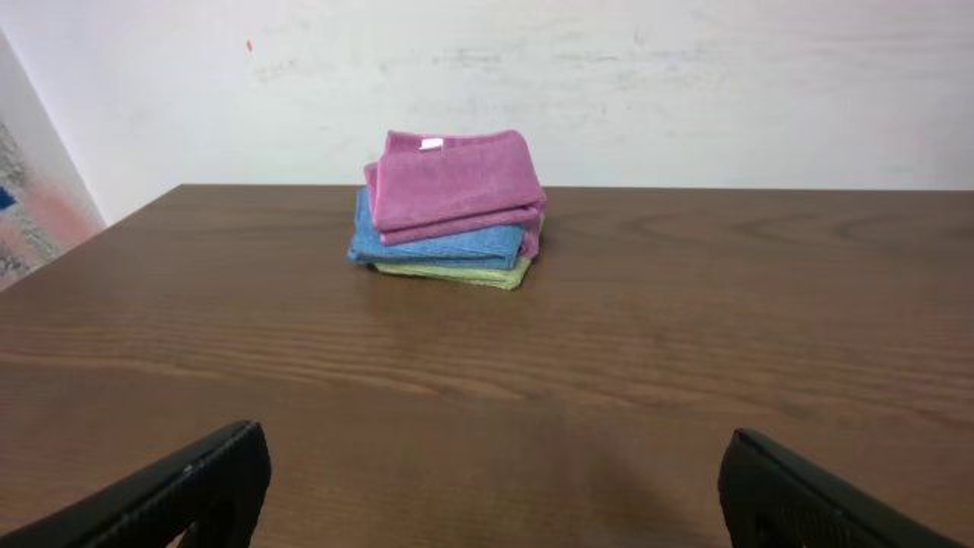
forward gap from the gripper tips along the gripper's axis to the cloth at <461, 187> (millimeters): 335
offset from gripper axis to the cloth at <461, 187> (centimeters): left 2.4 / down 4.5
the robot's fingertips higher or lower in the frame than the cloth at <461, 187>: lower
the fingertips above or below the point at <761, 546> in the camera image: above
